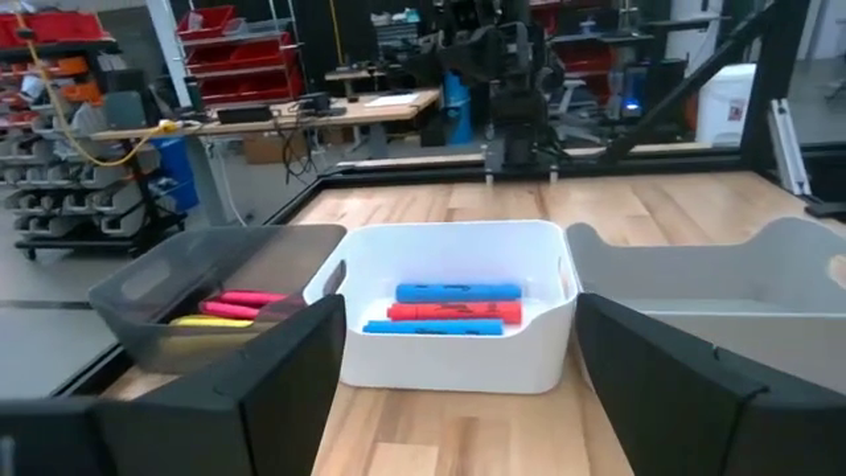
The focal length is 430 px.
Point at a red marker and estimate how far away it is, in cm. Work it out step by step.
Position in the image: (506, 310)
Endpoints: (387, 313), (521, 313)
Size in the image = 521 − 387 = 134 px
True size ≈ 11.8 cm
Distance = focal length × true size ÷ size in the image = 430 × 11.8 ÷ 134 = 37.9 cm
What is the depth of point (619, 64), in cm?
349.1
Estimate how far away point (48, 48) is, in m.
2.152
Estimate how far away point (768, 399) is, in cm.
5.7
